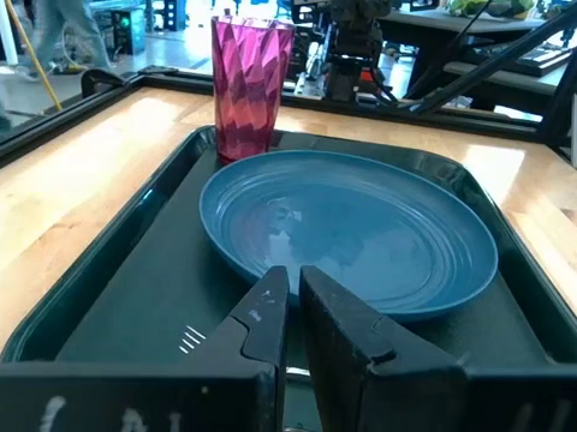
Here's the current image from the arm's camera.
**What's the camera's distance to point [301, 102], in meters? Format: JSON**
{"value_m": 0.725}

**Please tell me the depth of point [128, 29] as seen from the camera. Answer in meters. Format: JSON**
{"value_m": 4.293}

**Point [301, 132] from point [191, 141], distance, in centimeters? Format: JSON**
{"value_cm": 17.3}

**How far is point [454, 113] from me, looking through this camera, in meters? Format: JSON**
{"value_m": 0.760}

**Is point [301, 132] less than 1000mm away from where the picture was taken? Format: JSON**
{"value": true}

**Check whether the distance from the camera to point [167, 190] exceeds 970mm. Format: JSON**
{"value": false}

